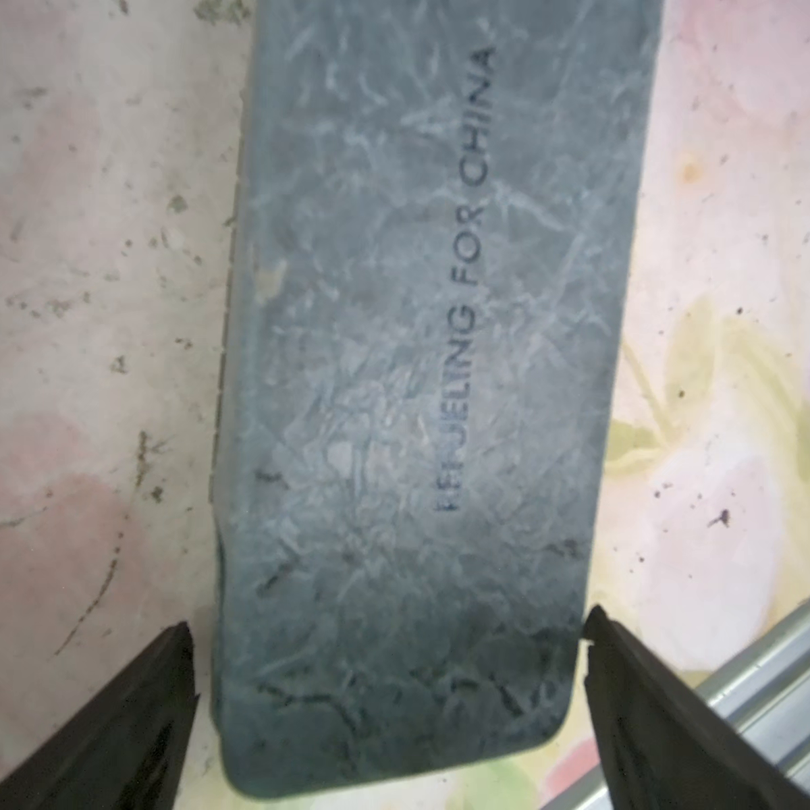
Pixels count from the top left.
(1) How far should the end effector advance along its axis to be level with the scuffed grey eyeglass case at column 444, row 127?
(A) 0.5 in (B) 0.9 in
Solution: A
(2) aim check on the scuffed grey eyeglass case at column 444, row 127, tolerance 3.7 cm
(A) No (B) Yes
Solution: A
